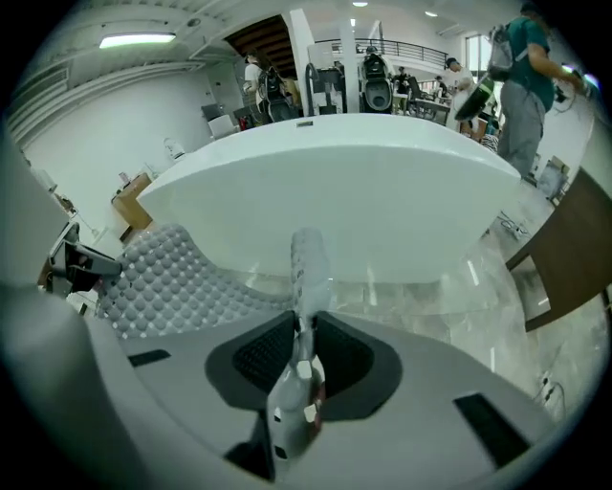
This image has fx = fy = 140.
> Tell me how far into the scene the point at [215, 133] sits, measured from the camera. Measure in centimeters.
229
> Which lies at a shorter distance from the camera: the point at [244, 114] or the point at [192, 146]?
point at [244, 114]
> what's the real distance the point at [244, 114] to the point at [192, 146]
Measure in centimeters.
180
